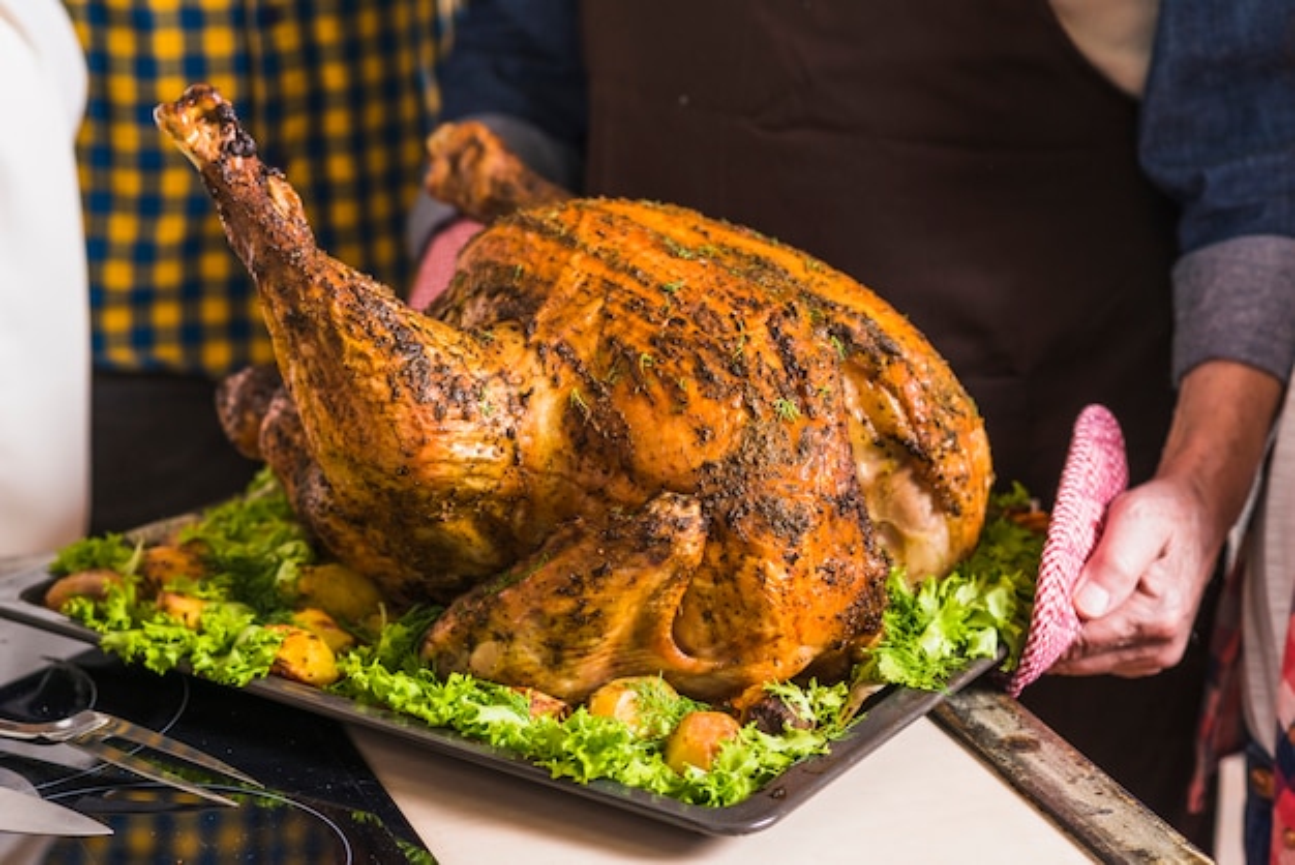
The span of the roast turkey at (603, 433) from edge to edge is 9.0 inches.
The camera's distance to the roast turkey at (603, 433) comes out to 44.2 inches.
